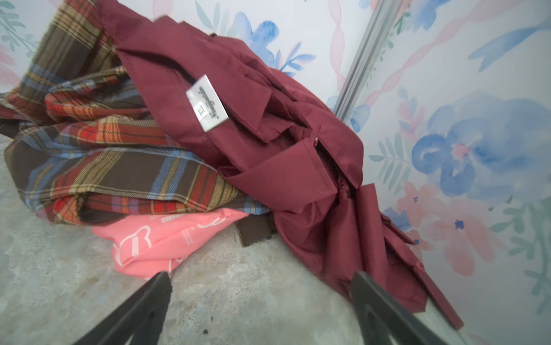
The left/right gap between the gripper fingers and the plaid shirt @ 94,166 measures 5.7 inches left.
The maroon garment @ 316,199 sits 3.5 inches from the gripper's fingertips.
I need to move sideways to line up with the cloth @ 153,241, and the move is 3.4 inches left.
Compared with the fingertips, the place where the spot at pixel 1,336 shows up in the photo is lower.
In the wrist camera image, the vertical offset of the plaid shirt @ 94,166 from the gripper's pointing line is 0.6 inches up.
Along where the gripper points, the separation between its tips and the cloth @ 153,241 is 2.3 inches.
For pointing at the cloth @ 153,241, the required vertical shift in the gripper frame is down.
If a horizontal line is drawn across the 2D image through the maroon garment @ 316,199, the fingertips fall below it.
